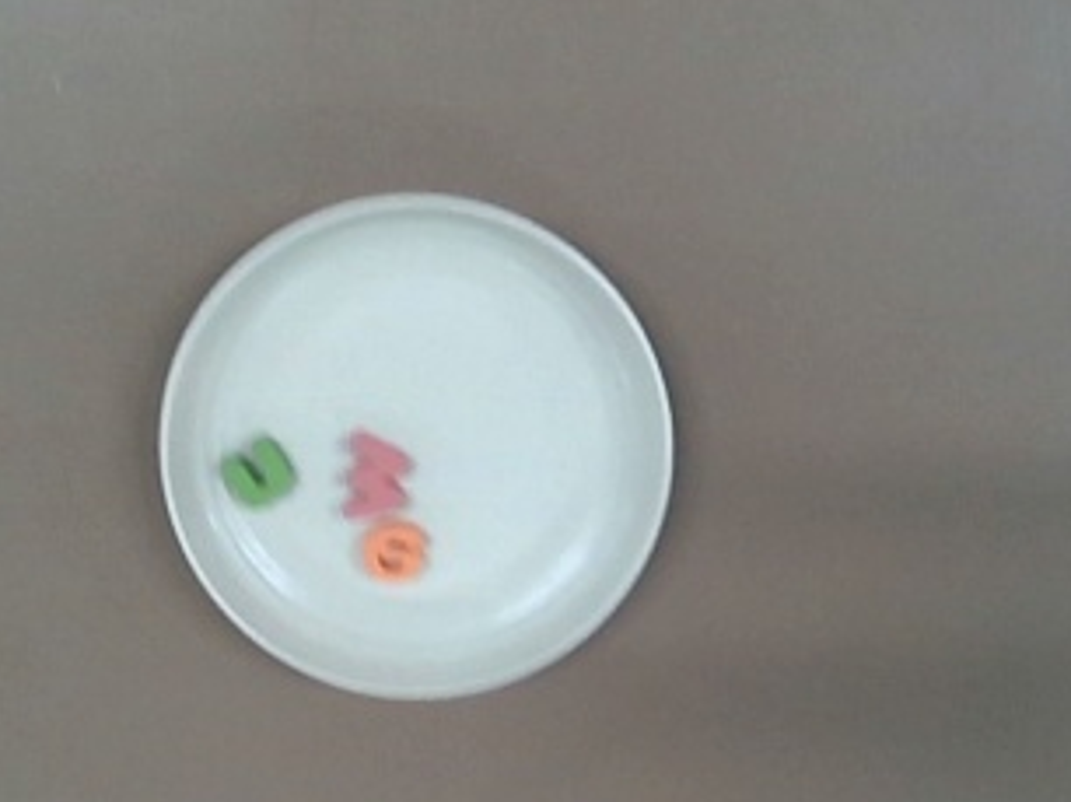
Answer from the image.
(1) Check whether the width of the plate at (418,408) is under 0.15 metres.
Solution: No
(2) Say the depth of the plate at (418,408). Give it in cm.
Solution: About 54.1 centimetres.
